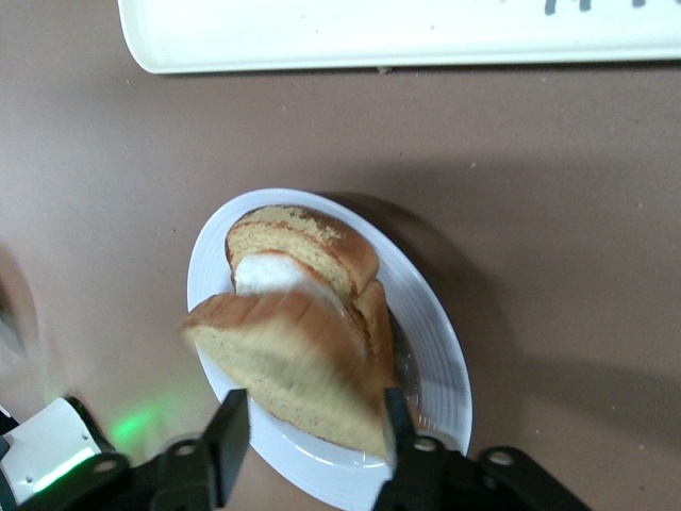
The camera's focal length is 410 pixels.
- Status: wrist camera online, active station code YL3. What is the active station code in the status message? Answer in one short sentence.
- The active station code is YL3.
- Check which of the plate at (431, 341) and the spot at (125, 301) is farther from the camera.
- The spot at (125, 301).
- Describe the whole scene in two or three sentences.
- A round white plate holding pieces of bread with browned crusts sits on a brownish surface, with something white among the bread. Black gripper fingers reach in from the bottom edge, and a green light glows at the lower left. Part of a white object with rounded corners is visible along the top.
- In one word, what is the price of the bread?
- Unknown
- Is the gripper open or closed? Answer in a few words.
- It is open.
